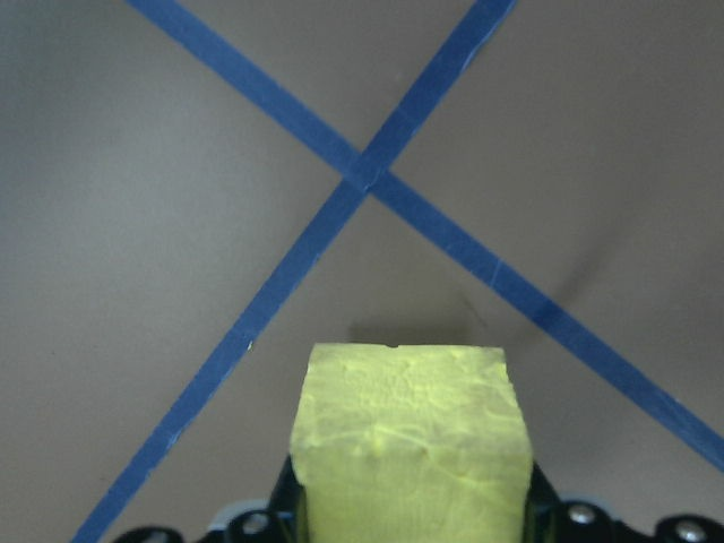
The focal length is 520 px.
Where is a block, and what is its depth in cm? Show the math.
Location: (410, 434)
Opposite edges: (290, 443), (529, 443)
Size in the image = 529 - 290 = 239 px
True size ≈ 5.7 cm
Depth = focal length * true size / size in the image = 520 * 5.7 / 239 = 12.4 cm
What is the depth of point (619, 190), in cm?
16.7
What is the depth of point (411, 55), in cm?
16.3
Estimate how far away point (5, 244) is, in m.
0.20
